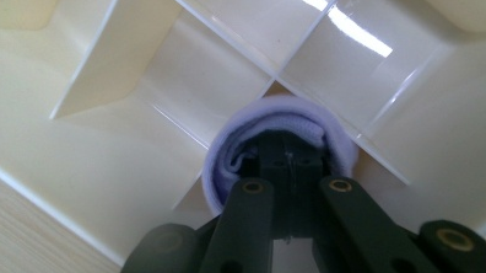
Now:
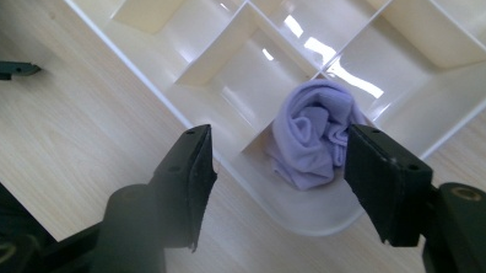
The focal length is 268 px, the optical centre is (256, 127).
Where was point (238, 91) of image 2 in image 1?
[178, 97]
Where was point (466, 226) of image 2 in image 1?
on the gripper
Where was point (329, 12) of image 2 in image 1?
out of view
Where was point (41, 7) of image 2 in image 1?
out of view
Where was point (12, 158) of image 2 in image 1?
out of view
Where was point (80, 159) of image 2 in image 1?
out of view
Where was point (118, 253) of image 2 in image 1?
on the gripper
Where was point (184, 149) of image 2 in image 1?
on the gripper
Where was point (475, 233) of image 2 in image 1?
on the gripper
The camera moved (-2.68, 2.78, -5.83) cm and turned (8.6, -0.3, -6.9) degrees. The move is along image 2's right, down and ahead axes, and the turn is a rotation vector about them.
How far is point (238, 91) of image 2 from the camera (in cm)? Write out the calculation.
In image 1: (178, 97)
Lens distortion: small
With the camera's turn undone = (178, 97) rotated by (-8.6, 0.3, 6.9) degrees = (182, 128)
Disparity in x = 182 - 238 = -56 px
Pixels from centre = 182 - 256 = -74 px
Depth = (focal length * move right - pixels from centre * move ahead) / disparity = (268 * (-2.68) - (-74) * (-5.83)) / (-56) = (-718.24 - 431.42) / (-56) = -1149.66 / (-56) = 20.5 cm
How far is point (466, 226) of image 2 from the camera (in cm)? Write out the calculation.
In image 1: it moves with the camera, so can't triangulate
Estimated depth ~ 5.4 cm
